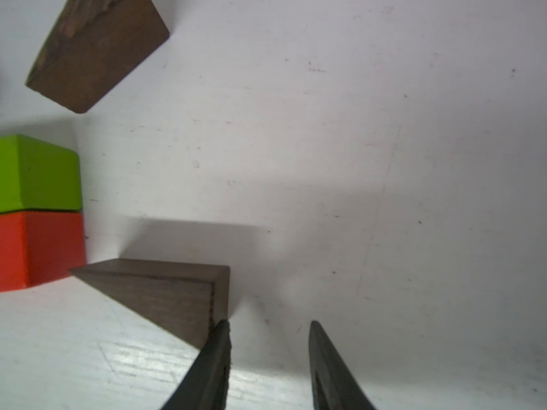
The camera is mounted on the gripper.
Question: What translation, sideways and vertical only, points the jaws at the red block at (14, 251) (cm)?
Answer: 10.1 cm to the left, 3.0 cm up

Question: How far must I translate sideways so my jaws align with the green block at (14, 173) (cm)?
Answer: 10.3 cm to the left

Question: how much further does the gripper need to advance to be level with the red block at (14, 251)
Give it in cm.
Answer: 1.1 cm

Question: Along the gripper's pointing direction, how far is the fingertip plane from the green block at (14, 173) (cm)?
Answer: 2.6 cm

